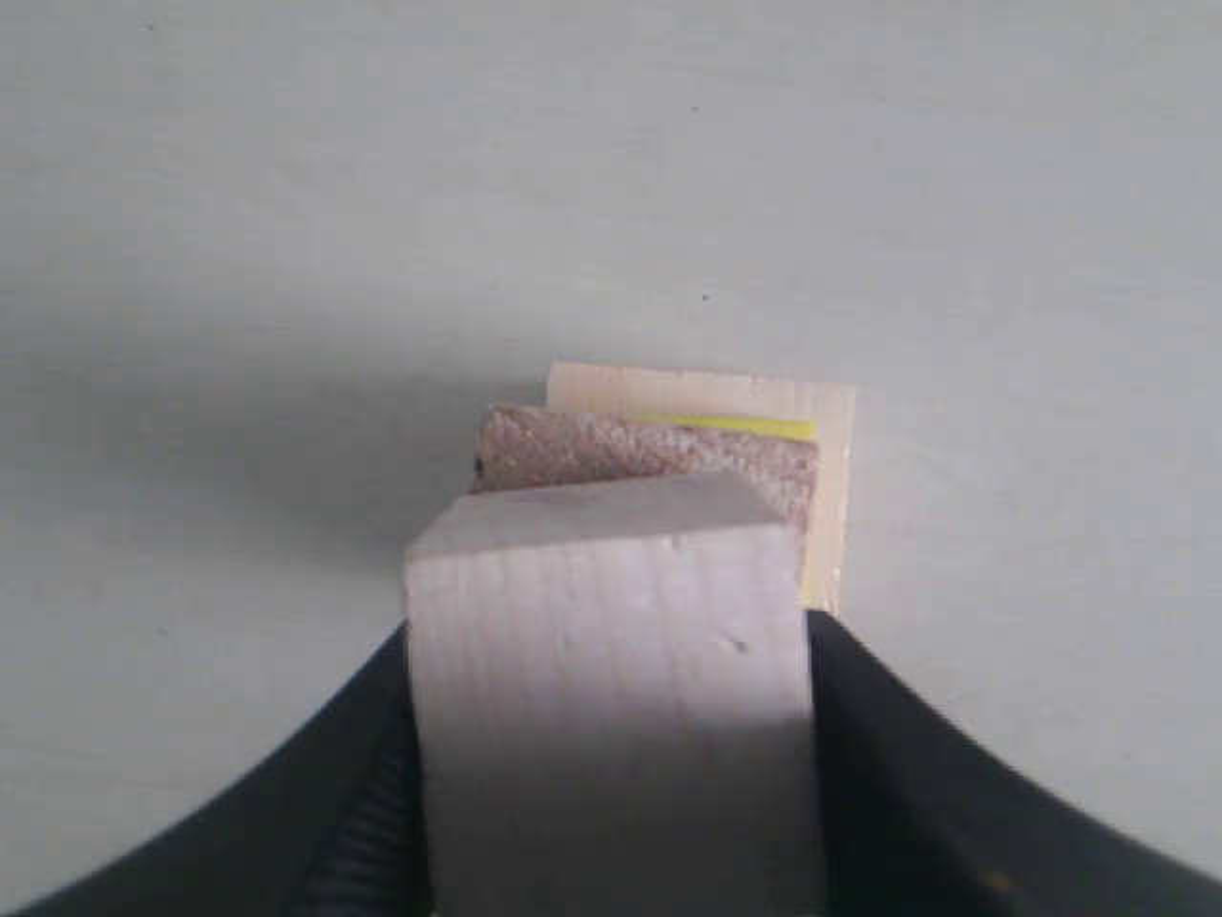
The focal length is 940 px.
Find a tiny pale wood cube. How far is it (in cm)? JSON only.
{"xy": [608, 658], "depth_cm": 8.9}
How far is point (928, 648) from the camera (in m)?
0.314
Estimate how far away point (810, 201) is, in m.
0.322
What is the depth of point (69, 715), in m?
0.357
